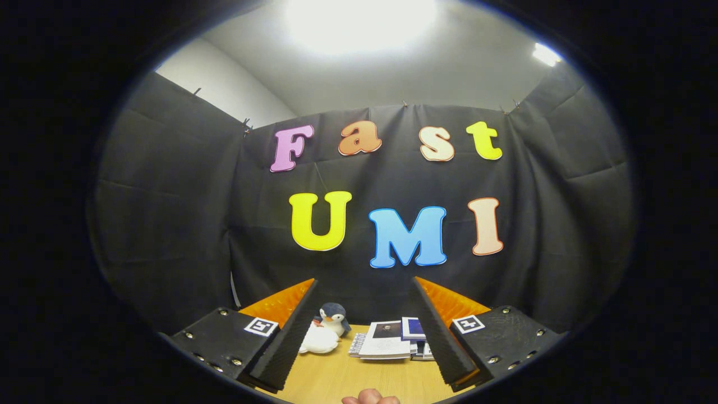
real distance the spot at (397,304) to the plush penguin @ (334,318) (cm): 29
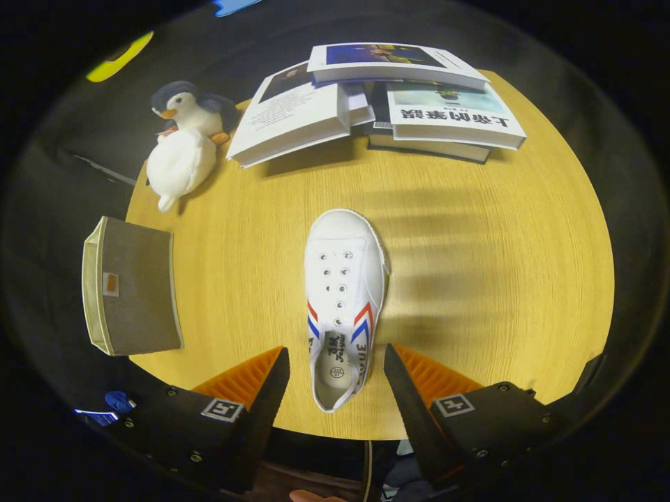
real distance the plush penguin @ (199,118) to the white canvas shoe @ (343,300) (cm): 47
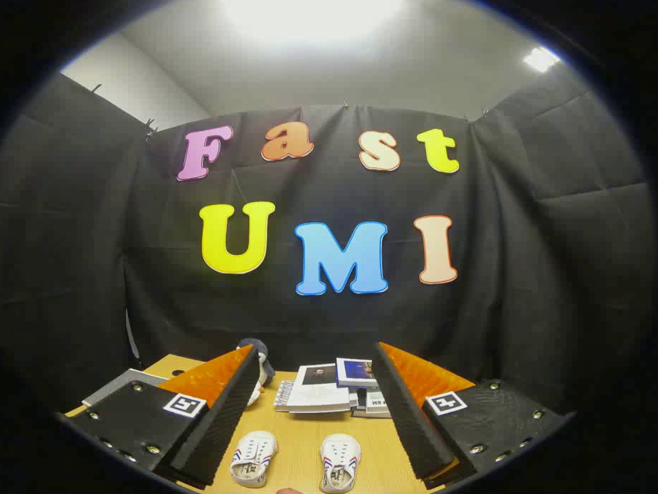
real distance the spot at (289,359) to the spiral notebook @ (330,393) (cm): 35
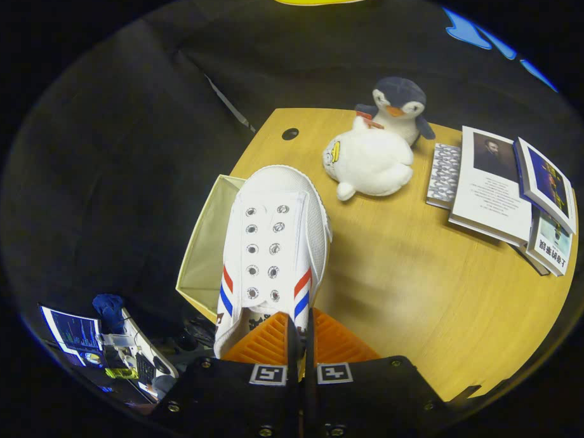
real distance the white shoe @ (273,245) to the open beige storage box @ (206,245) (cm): 29
